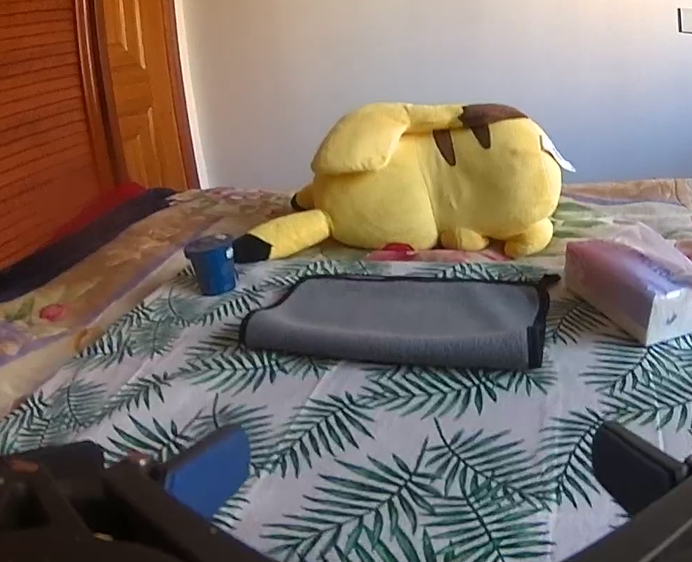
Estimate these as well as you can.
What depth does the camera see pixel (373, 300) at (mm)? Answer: 572 mm
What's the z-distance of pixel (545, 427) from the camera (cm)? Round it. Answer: 35 cm
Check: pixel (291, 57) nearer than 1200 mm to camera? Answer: no
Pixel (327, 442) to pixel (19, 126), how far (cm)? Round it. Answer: 86 cm
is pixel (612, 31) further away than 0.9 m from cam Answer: yes
